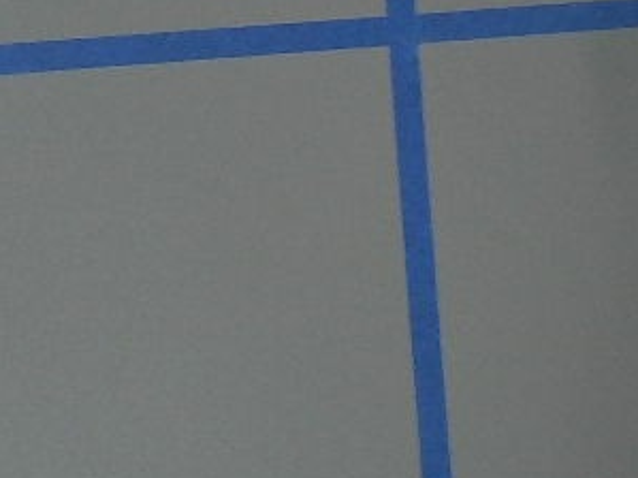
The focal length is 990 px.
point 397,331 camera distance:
331 mm.
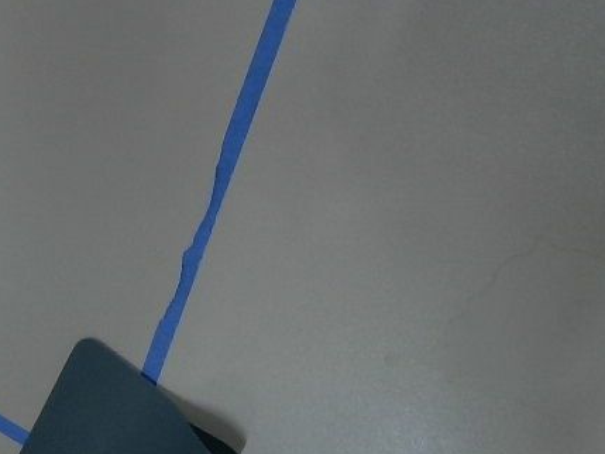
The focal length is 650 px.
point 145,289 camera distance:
322 mm.
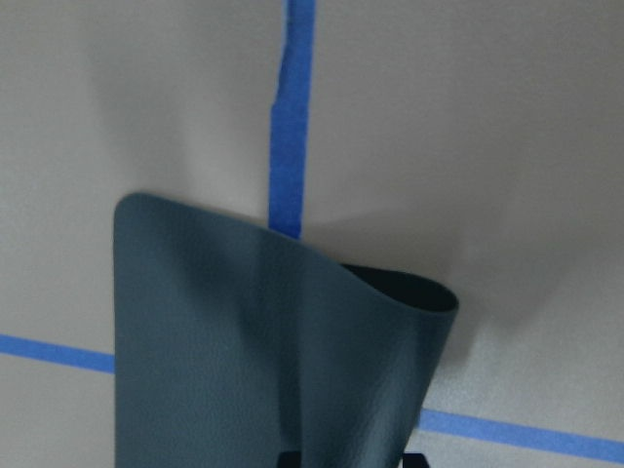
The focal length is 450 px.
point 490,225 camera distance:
122 mm.
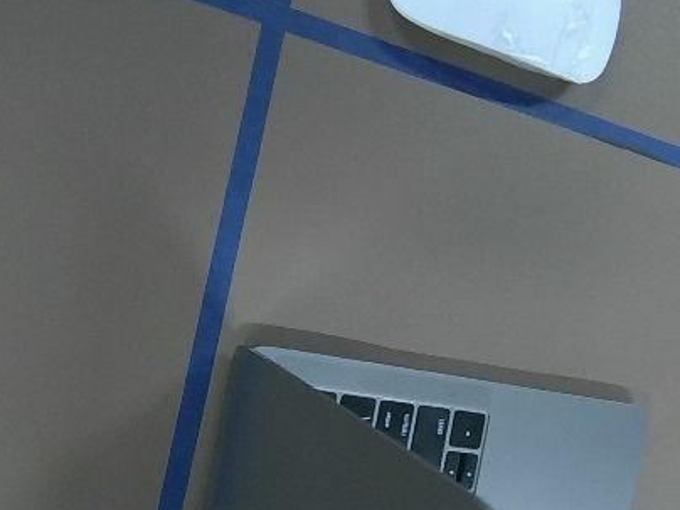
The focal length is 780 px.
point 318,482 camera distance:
233 mm.
